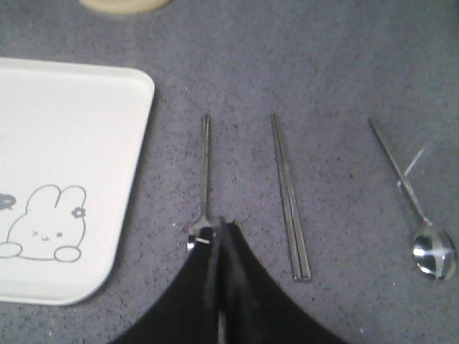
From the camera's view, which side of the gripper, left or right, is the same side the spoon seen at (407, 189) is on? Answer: right
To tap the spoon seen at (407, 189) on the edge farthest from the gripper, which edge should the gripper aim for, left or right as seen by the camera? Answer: right
